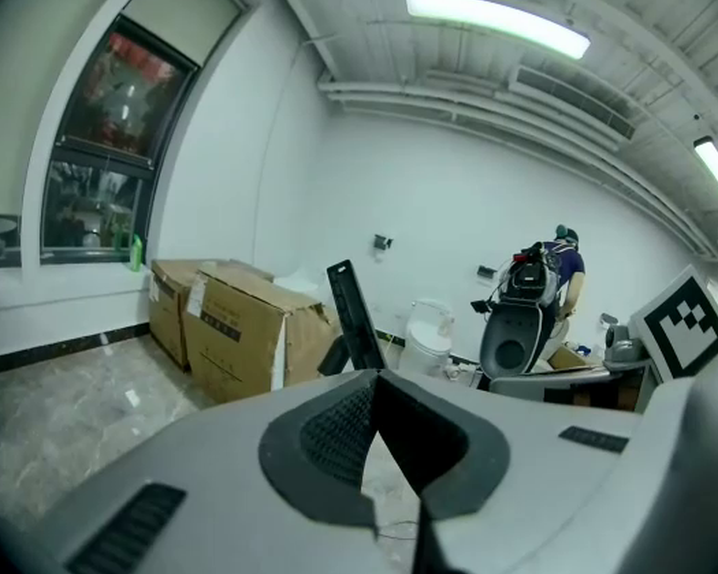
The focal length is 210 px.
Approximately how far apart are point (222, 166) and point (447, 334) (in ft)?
7.066

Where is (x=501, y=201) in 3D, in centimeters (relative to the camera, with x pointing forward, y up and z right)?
(173.5, 86.5, 146.2)

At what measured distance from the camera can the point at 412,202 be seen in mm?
1994

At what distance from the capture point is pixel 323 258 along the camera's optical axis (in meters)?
2.349

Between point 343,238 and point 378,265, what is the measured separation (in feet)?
1.611

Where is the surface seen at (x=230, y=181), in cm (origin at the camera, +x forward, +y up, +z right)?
(136.1, 80.4, -102.0)

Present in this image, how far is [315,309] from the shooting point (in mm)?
1027

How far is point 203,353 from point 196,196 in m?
1.051

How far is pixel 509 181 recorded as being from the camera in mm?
1669

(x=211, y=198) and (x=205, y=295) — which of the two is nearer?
(x=205, y=295)

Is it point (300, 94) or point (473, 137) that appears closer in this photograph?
point (300, 94)

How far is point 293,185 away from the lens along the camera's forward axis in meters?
2.035

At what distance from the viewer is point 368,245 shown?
218.3 cm

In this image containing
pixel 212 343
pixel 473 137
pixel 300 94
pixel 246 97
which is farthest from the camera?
pixel 473 137

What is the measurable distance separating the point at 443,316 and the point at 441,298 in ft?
1.427

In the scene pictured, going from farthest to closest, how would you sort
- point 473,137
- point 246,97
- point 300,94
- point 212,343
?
1. point 473,137
2. point 300,94
3. point 246,97
4. point 212,343

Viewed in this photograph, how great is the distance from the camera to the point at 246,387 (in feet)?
2.600

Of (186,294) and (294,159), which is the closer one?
(186,294)

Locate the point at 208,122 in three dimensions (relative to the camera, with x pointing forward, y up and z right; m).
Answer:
(0.968, 1.067, -1.035)

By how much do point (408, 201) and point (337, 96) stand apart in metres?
1.468

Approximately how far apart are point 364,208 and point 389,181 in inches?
15.80

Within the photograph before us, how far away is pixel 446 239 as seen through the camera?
195.5 centimetres

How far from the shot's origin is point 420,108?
5.810 ft
